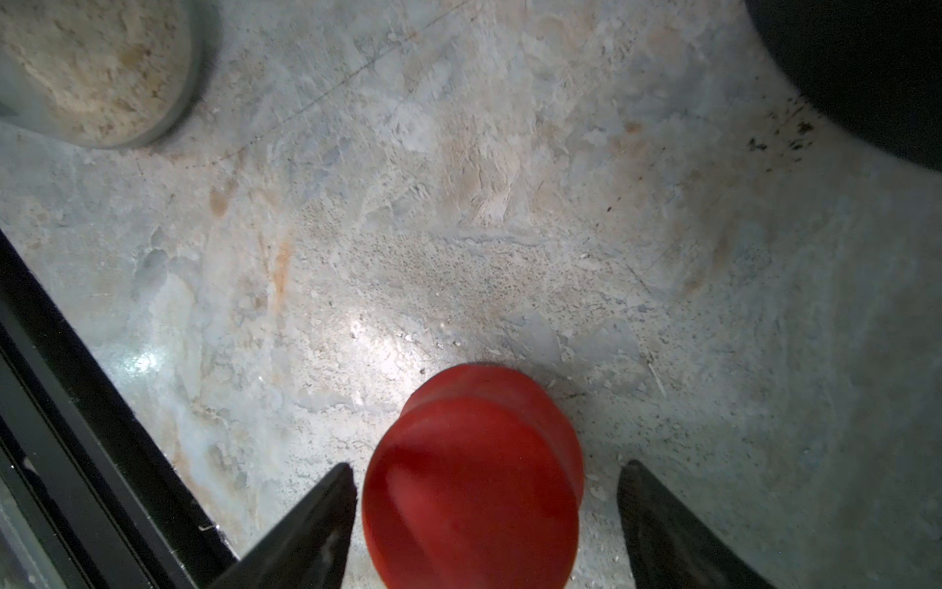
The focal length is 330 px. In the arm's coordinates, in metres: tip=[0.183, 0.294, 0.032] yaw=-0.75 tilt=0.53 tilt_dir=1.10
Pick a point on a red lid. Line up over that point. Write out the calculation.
Red lid: at (474, 479)
Spot straight below the gripper: (481, 479)
Gap right in the picture ≈ 0.001 m
Gap up in the picture ≈ 0.006 m
Picture right, in the arm's axes = (cos(yaw), sin(yaw)) = (cos(-0.75), sin(-0.75)) = (0.732, -0.682)
Picture up, in the arm's axes = (-sin(yaw), cos(yaw)) = (0.682, 0.732)
Move = gap right * picture right + gap up * picture up = 0.001 * (0.732, -0.682) + 0.006 * (0.682, 0.732) = (0.005, 0.004) m
Goal = tip + move = (0.183, 0.294) + (0.005, 0.004) = (0.188, 0.298) m
Length of the move = sqrt(0.005^2 + 0.004^2) = 0.006 m
Lined up before moving (within 0.02 m)? 0.006 < 0.02, so yes
